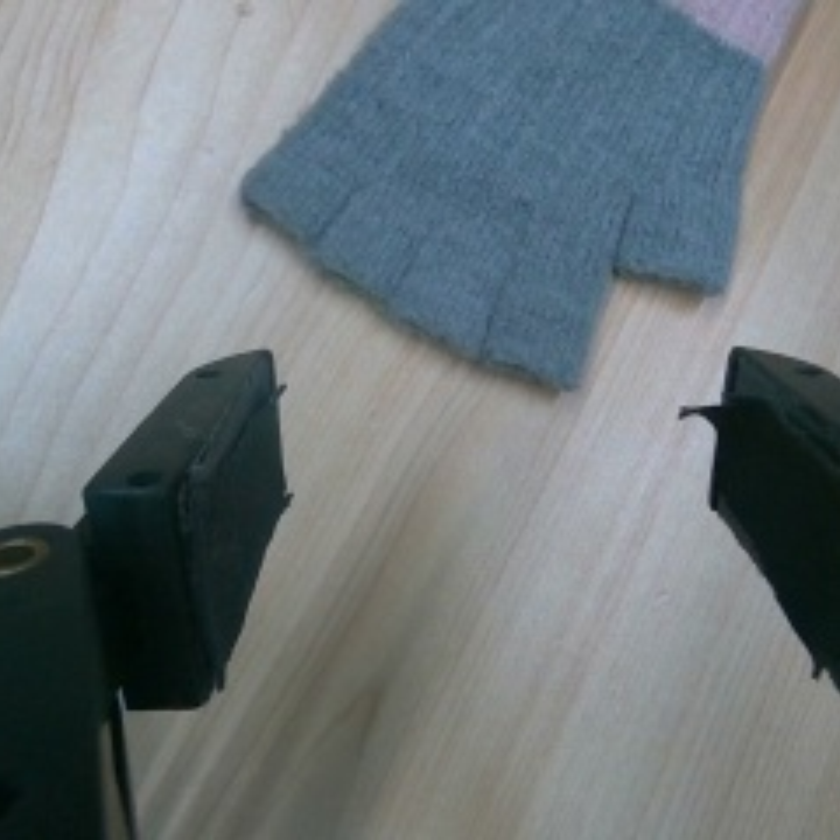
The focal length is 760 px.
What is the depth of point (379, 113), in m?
0.193
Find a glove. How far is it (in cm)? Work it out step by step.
Position in the image: (509, 162)
Endpoints: (319, 100), (735, 209)
Span in pixels = √((735 − 319)² + (209 − 100)²) = 430 px
Real span ≈ 11.2 cm
Distance from the camera = focal length × real span / span in pixels = 760 × 11.2 / 430 = 19.8 cm
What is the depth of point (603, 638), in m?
0.177
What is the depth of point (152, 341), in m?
0.177
